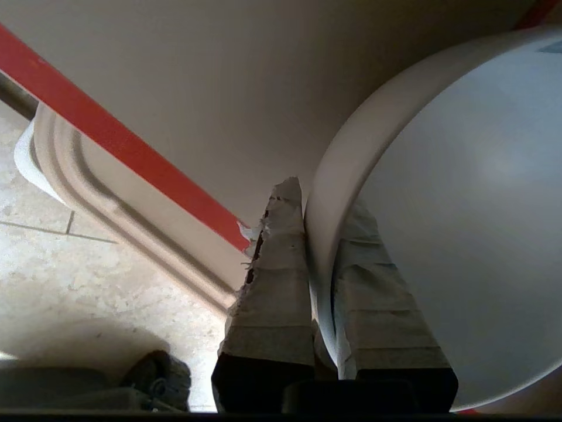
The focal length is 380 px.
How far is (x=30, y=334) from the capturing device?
0.611 metres

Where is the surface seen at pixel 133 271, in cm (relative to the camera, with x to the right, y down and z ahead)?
(-25.5, 10.3, 64.8)

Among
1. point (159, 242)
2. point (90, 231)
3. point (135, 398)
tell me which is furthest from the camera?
point (90, 231)

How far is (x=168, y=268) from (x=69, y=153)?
90mm

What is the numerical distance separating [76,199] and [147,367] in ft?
1.849

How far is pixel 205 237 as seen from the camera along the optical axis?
0.809ft

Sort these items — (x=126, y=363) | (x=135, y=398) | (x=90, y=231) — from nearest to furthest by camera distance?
(x=135, y=398)
(x=90, y=231)
(x=126, y=363)

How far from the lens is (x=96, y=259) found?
2.021 ft

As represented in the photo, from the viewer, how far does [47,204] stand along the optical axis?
0.560 meters

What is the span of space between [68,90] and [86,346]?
2.213 ft

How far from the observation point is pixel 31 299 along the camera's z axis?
1.951 feet

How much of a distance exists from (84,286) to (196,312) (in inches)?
8.09

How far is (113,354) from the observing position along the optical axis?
68.3cm

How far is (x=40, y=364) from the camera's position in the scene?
63.2cm

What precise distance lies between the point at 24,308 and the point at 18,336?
0.052 metres

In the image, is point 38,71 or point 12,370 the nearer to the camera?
point 38,71

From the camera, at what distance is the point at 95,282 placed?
627 millimetres

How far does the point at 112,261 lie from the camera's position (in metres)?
0.627

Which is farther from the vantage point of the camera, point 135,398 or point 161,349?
point 161,349

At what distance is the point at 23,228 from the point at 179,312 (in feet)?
0.969

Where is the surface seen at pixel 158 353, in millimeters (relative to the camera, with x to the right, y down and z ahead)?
(-229, 265, 699)

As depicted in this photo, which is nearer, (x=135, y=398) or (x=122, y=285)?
(x=135, y=398)

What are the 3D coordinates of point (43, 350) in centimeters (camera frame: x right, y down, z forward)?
(-40.1, 23.5, 62.9)
